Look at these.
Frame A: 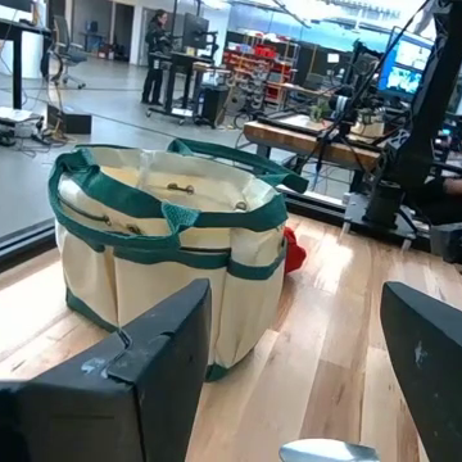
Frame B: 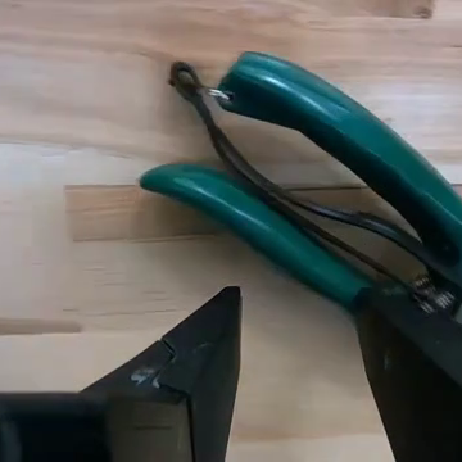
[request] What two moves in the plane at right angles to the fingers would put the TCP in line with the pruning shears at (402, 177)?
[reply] 0.023 m to the right and 0.035 m up.
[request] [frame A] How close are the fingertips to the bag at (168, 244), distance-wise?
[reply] It measures 0.185 m.
